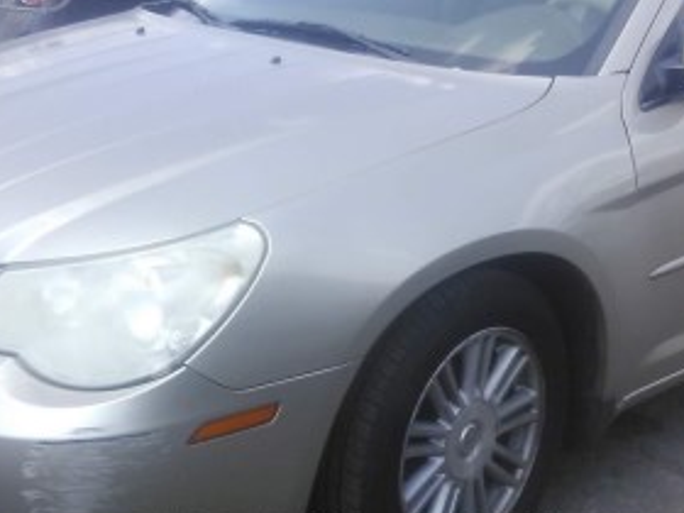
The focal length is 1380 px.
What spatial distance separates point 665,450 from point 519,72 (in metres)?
1.23

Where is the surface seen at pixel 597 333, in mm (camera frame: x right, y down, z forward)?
(596, 179, 3187)

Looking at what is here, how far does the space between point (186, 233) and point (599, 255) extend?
1017 millimetres

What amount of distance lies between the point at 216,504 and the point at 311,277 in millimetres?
449

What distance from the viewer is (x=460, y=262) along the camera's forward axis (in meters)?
2.75

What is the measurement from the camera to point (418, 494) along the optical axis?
290cm

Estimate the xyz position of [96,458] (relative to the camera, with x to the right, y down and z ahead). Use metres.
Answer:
(-0.42, 0.35, 2.39)

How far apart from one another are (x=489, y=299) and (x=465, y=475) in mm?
414

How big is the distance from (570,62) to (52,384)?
149 cm

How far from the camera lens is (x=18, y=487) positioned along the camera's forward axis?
243cm

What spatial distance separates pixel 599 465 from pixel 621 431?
235 mm

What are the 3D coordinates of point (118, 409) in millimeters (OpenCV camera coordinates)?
(-384, 263, 2397)

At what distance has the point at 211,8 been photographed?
13.0ft

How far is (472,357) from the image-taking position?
2911 millimetres

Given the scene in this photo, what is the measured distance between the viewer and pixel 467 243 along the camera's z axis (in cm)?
275

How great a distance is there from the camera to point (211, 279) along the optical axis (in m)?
2.51

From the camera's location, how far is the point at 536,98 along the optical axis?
3.09 m

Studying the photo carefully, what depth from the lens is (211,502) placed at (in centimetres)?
252
